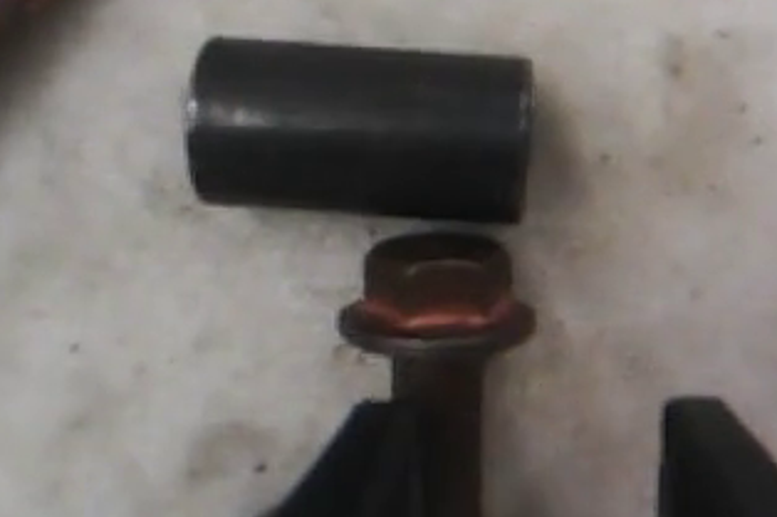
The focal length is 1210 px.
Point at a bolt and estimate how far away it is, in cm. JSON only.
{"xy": [444, 431], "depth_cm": 12.4}
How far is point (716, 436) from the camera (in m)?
0.106
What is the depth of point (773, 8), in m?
0.133
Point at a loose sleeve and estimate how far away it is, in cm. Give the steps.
Position in the image: (360, 129)
Edge pixels: (185, 118), (531, 142)
Apparent size = √((531 − 185)² + (142 − 118)²) = 347 px
Real size ≈ 3.4 cm
Depth = focal length × real size ÷ apparent size = 1210 × 3.4 ÷ 347 = 11.9 cm
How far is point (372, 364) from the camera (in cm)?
13.5
